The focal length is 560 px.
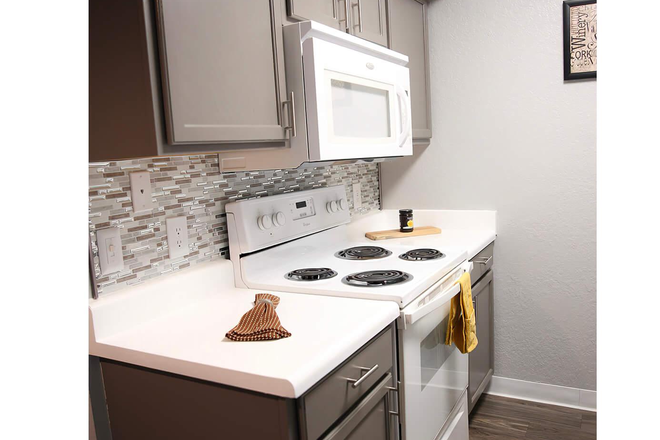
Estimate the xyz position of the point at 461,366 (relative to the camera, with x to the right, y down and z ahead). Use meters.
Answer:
(0.54, 0.60, 2.26)

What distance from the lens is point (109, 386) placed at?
1.45m

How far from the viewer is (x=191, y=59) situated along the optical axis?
1.35 m

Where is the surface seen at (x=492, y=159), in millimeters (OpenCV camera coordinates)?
(817, -305, 2777)

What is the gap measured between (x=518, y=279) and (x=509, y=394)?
611mm

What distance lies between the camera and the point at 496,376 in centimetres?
288

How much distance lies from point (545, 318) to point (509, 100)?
3.59 feet

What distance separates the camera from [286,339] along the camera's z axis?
1363mm

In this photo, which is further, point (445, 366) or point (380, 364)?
point (445, 366)

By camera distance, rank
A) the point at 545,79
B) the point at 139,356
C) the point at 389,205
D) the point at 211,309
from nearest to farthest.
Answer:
the point at 139,356
the point at 211,309
the point at 545,79
the point at 389,205

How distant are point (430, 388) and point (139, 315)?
1.00m

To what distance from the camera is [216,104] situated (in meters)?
1.42

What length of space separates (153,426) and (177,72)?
0.87 metres

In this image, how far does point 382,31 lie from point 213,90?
1.14 metres

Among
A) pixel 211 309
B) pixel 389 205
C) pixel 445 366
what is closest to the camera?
pixel 211 309

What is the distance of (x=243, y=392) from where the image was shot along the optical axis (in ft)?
4.01

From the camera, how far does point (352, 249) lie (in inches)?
93.0

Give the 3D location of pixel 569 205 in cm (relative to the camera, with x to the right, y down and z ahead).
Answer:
(114, -7, 262)

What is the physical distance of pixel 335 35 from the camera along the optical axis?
1.79 m

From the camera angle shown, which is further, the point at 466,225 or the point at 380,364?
the point at 466,225

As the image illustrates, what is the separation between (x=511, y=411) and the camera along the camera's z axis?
2706mm

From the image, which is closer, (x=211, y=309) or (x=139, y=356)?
(x=139, y=356)

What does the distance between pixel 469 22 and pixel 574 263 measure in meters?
1.29
